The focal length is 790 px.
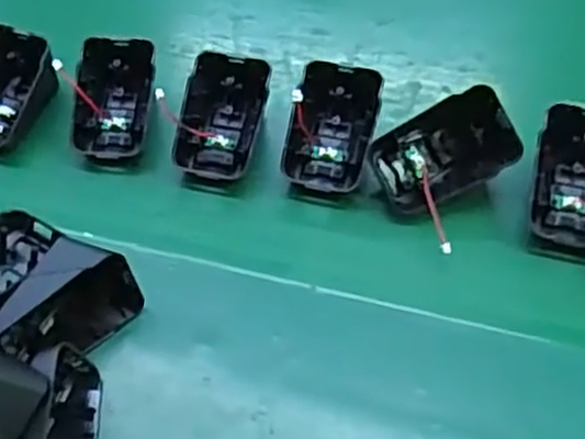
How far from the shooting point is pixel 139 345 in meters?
0.37

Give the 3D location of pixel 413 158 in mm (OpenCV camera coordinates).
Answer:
(62, -32, 423)

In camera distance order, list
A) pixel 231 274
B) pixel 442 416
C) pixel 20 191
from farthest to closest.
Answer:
1. pixel 20 191
2. pixel 231 274
3. pixel 442 416

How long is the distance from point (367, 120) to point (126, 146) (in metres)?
0.13

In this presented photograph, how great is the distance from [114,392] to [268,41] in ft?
0.82

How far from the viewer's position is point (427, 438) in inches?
13.57

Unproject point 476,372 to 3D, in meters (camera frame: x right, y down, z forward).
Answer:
(0.081, 0.068, 0.365)

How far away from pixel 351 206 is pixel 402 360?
0.09 meters

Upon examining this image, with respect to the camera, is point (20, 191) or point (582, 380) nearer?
point (582, 380)

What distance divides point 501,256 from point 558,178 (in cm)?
5.2

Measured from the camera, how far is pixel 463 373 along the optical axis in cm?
36.4

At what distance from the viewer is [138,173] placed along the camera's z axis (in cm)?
43.8

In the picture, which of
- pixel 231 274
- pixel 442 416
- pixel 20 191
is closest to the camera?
pixel 442 416

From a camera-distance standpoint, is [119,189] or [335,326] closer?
[335,326]

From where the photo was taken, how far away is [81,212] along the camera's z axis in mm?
424

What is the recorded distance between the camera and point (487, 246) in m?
0.41

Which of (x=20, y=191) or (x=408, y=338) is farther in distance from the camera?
(x=20, y=191)

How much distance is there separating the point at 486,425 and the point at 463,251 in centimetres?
9.2

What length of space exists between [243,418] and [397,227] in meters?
0.13

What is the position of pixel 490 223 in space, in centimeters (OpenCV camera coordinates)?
(10.1, 0.2, 42.2)

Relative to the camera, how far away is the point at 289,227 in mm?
421

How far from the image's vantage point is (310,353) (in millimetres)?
367

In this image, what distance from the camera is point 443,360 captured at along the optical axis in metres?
0.37
